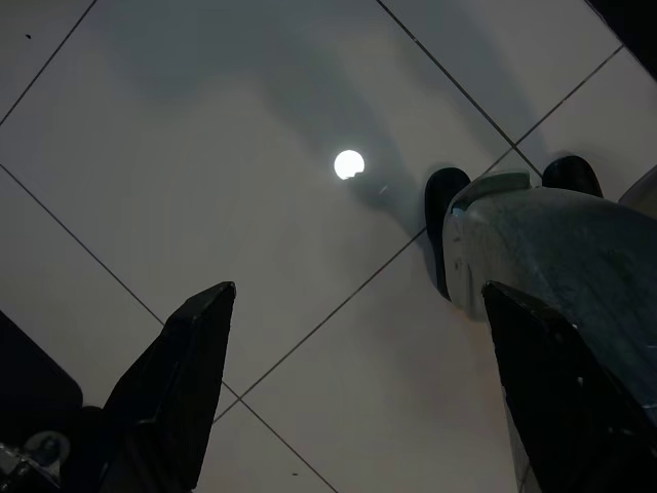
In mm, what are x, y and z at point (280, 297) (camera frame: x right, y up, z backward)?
(-73, -72, -630)

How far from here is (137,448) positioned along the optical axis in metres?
0.066

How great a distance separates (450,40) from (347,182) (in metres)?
0.231

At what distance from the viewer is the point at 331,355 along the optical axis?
643 millimetres

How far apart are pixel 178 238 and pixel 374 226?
0.300 meters

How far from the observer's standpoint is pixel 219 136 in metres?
0.593

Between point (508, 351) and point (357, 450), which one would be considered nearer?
point (508, 351)

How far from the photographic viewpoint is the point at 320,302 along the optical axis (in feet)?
2.057

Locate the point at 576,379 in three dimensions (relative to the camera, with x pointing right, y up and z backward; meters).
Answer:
(0.044, -0.023, -0.073)

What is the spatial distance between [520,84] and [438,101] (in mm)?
108

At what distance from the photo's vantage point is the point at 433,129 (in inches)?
22.12

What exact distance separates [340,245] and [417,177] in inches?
5.80

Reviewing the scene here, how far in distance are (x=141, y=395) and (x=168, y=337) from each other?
0.044ft

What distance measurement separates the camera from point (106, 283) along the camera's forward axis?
2.160ft

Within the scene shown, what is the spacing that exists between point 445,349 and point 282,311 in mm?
257

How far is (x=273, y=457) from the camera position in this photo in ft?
2.275

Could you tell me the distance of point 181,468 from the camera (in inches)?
2.99

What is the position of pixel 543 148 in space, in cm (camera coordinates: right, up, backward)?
(29.2, 13.8, -55.3)

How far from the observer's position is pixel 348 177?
58.6 cm

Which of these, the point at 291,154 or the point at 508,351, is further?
the point at 291,154
